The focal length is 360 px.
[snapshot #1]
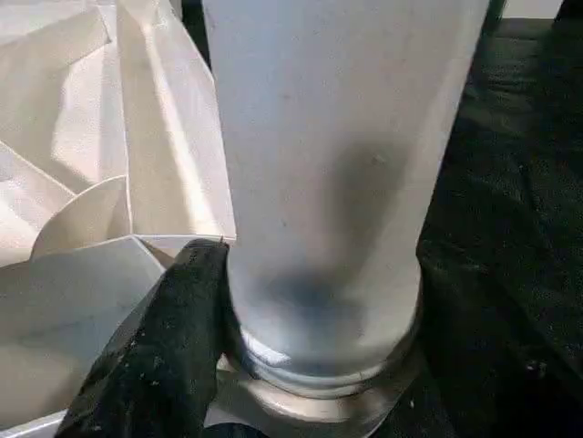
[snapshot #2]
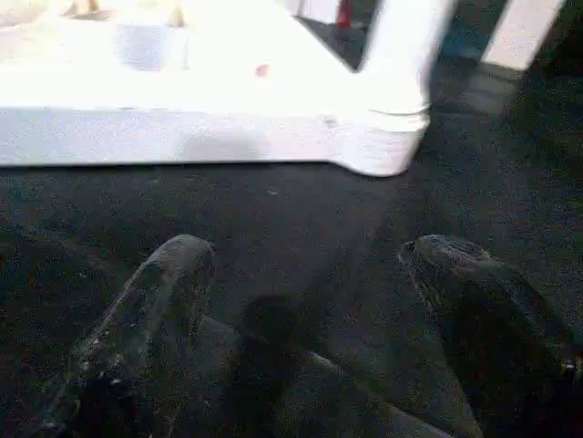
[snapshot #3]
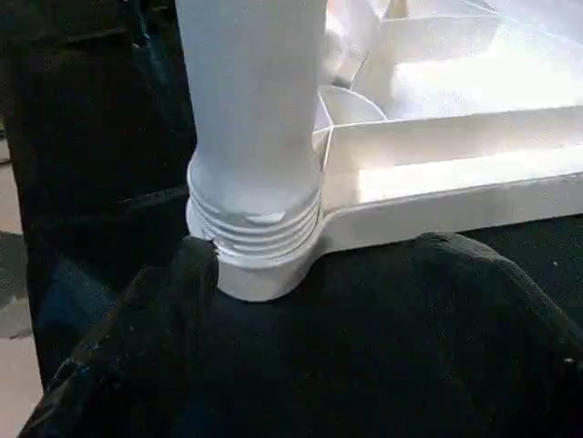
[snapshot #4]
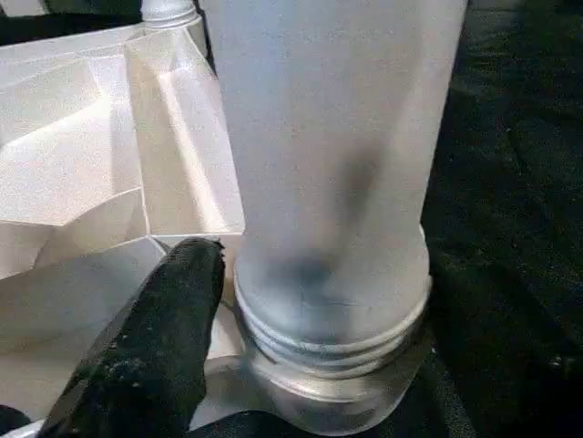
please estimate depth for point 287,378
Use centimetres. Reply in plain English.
8.5 cm, roughly.
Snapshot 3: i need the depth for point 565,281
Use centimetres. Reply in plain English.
Approximately 18.1 cm.
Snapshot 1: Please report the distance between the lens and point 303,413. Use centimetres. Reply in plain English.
Looks like 7.8 cm.
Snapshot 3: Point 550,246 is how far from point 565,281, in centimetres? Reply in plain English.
approx 2.2 cm
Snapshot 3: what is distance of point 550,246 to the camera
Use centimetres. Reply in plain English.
The camera is 19.4 cm from point 550,246.
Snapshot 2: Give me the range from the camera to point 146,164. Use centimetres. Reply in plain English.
Close to 23.6 cm.
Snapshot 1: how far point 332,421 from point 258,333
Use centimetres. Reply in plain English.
Roughly 2.5 cm.
